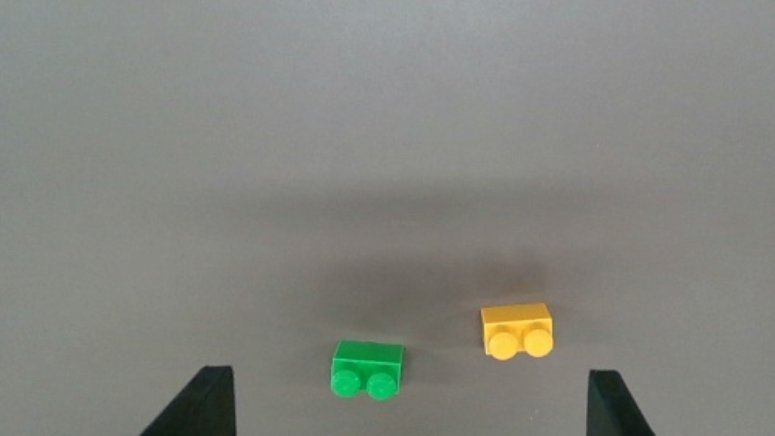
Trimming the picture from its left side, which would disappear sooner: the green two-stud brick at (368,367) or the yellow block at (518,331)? the green two-stud brick
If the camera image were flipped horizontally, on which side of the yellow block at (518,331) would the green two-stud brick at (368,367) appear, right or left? right
